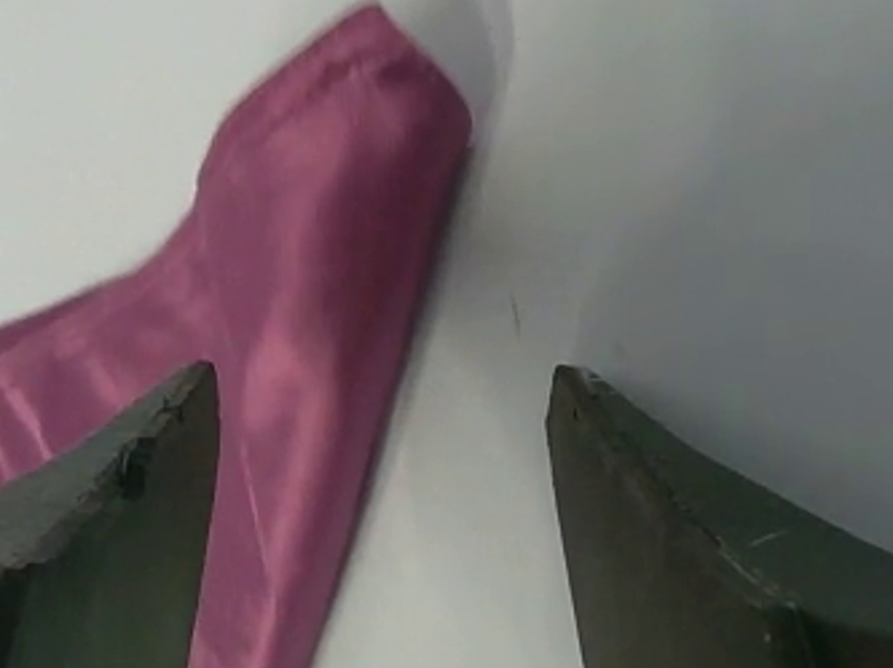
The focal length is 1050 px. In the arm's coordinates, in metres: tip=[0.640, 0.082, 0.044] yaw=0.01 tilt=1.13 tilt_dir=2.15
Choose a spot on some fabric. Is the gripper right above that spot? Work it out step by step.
Fabric: at (288, 280)
Spot straight below the gripper: (482, 368)
Error right in the image ≈ -0.027 m
Error up in the image ≈ 0.013 m
Image right, in the arm's axes = (cos(yaw), sin(yaw)) = (cos(0.01), sin(0.01)) = (1.000, 0.010)
Image up, in the arm's axes = (-sin(yaw), cos(yaw)) = (-0.010, 1.000)
Move = error right * image right + error up * image up = -0.027 * (1.000, 0.010) + 0.013 * (-0.010, 1.000) = (-0.027, 0.013) m
Target = tip + move = (0.640, 0.082) + (-0.027, 0.013) = (0.613, 0.095) m
Distance to move = sqrt((-0.027)^2 + 0.013^2) = 0.030 m
Lined up (within 0.02 m)? 0.030 >= 0.02, so no
